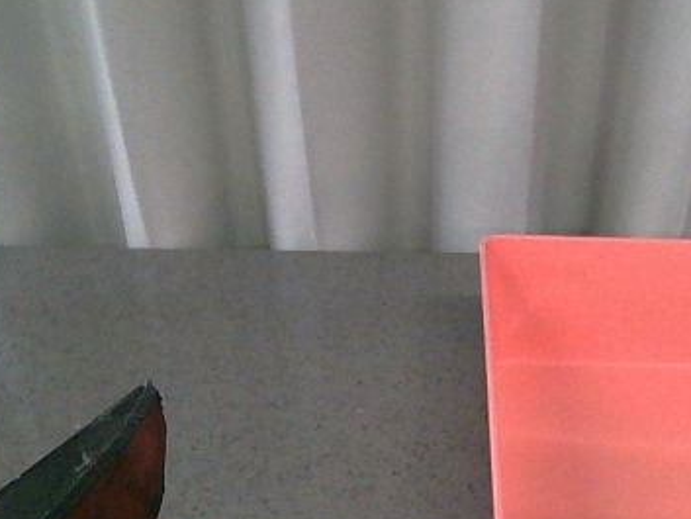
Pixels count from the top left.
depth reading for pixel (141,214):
28.9 in
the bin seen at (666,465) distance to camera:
18.8 in
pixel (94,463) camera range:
3.3 in
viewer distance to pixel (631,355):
22.4 in
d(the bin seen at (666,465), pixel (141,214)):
19.5 in
